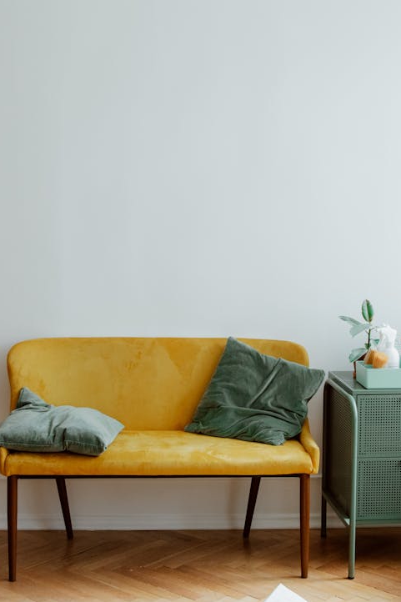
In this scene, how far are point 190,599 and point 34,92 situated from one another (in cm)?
221

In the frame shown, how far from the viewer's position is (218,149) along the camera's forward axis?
387cm

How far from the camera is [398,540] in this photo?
3.83m

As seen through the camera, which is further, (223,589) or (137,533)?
(137,533)

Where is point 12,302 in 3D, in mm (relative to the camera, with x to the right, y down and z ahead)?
(-837, 5, 3868)

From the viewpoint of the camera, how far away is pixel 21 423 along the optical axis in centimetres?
333

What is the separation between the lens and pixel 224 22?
3826 millimetres

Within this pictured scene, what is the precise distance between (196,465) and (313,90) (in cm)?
174

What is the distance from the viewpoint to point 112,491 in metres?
3.94

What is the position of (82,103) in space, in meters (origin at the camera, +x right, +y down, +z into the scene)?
(-0.53, -0.88, 3.82)

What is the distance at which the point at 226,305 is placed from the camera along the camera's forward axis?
12.9ft

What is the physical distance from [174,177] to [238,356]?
849 millimetres

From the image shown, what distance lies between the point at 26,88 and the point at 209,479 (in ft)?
6.33

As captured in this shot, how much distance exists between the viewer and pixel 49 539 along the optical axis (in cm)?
380

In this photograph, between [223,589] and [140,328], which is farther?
[140,328]

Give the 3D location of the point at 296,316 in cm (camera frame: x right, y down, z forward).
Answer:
(43, 7, 393)

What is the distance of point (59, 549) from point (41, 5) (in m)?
2.35

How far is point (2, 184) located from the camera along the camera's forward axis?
151 inches

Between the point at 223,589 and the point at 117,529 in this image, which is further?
the point at 117,529

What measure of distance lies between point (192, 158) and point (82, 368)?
105 cm

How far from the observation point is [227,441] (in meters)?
3.53
